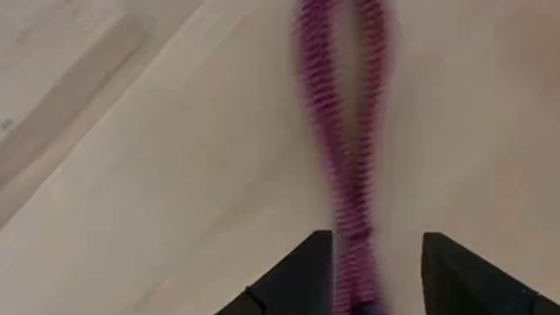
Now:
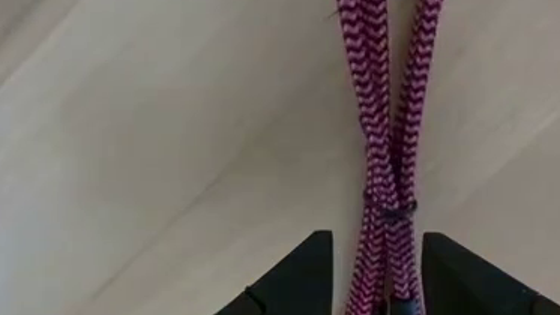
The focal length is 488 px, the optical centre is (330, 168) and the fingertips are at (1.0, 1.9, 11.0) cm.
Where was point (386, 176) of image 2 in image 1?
[354, 206]
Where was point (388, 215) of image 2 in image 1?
[358, 235]
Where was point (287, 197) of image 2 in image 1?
[283, 223]
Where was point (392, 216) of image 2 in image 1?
[361, 236]
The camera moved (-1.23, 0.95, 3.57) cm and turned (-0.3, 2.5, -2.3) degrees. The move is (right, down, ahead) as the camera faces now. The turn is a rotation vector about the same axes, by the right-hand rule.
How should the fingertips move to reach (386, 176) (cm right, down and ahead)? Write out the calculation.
Same point in image 1: (354, 206)
Lens distortion: small
Without the rotation = (354, 206) rotated by (0.3, -2.5, 2.3) degrees = (331, 204)
Parallax in x = 331 − 386 = -55 px
Pixels from centre = 331 − 330 = 1 px
Depth = (focal length × move right − pixels from centre × move ahead) ÷ parallax = (488 × (-1.23) − 1 × 3.57) ÷ (-55) = (-600.24 − 3.57) ÷ (-55) = -603.81 ÷ (-55) = 11.0 cm
Right of the camera = (x − centre x) × depth ÷ focal length = (386 − 330) × 11.0 ÷ 488 = 1.3 cm
Down from the camera = (y − centre y) × depth ÷ focal length = (176 − 168) × 11.0 ÷ 488 = 0.2 cm
From the fingertips = (right, down, depth) − fingertips = (1.3, 0.2, 11.0) − (1.0, 1.9, 11.0) = (0.3, -1.7, 0.0) cm
If I closed now, would that point be between the fingertips? maybe
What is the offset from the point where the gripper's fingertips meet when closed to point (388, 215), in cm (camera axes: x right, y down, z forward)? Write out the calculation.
Same point in image 1: (358, 235)
Lens distortion: small
Without the rotation = (358, 235) rotated by (0.3, -2.5, 2.3) degrees = (334, 233)
Parallax in x = 334 − 388 = -54 px
Pixels from centre = 334 − 330 = 4 px
Depth = (focal length × move right − pixels from centre × move ahead) ÷ parallax = (488 × (-1.23) − 4 × 3.57) ÷ (-54) = (-600.24 − 14.28) ÷ (-54) = -614.52 ÷ (-54) = 11.4 cm
Right of the camera = (x − centre x) × depth ÷ focal length = (388 − 330) × 11.4 ÷ 488 = 1.4 cm
Down from the camera = (y − centre y) × depth ÷ focal length = (215 − 168) × 11.4 ÷ 488 = 1.1 cm
From the fingertips = (right, down, depth) − fingertips = (1.4, 1.1, 11.4) − (1.0, 1.9, 11.0) = (0.4, -0.8, 0.4) cm
If I closed now, would that point be between the fingertips? maybe
